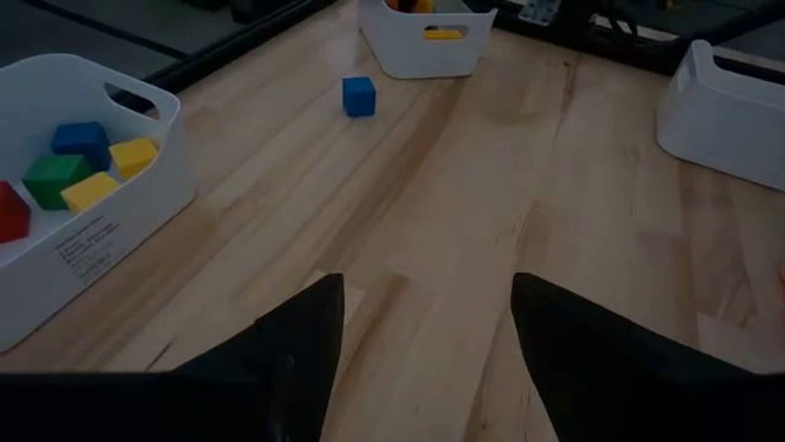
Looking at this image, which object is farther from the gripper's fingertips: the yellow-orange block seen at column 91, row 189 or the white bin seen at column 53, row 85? white bin
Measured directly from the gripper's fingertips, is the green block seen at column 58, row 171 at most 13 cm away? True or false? False.
